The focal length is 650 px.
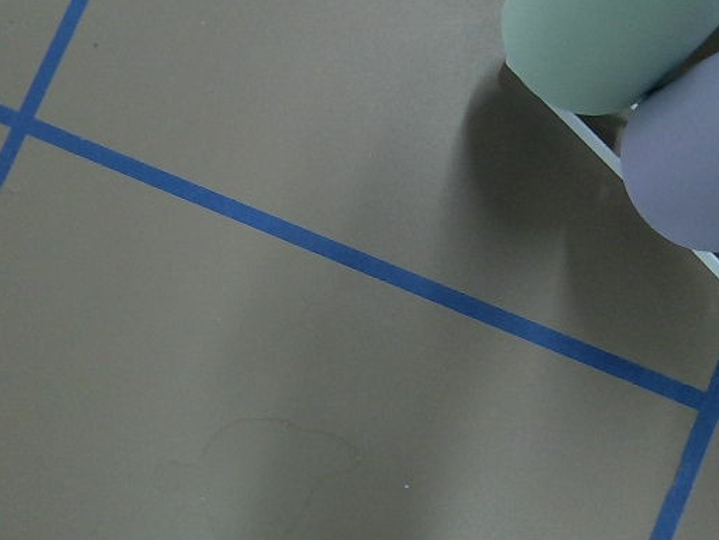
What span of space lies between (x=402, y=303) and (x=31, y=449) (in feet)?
0.70

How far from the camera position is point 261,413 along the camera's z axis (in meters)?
0.34

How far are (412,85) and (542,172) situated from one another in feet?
0.27

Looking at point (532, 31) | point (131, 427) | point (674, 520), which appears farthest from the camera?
point (131, 427)

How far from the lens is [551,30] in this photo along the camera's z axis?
24.5cm

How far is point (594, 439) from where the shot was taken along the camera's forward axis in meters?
0.32

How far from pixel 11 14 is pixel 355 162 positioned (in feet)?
0.72

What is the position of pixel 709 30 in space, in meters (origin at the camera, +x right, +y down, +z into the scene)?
(0.124, -0.085, 0.225)

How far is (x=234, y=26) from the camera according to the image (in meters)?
0.36

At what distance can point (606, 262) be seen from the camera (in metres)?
0.33

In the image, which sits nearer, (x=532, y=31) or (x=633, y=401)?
(x=532, y=31)

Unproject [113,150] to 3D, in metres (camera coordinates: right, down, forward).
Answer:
(-0.136, -0.066, 0.364)

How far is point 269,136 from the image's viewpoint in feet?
1.16

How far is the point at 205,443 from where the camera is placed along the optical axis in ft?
1.13

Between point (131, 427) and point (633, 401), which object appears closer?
point (633, 401)

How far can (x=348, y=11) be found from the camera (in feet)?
1.17

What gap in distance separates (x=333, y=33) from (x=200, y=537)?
277 mm

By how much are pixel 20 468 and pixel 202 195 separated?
0.574 ft

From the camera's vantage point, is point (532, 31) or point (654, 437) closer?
point (532, 31)

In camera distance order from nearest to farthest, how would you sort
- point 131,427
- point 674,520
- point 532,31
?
point 532,31, point 674,520, point 131,427

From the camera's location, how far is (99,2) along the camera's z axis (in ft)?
1.22

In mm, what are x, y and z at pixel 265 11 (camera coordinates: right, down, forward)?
(-52, -143, 361)

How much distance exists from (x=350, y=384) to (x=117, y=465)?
131mm
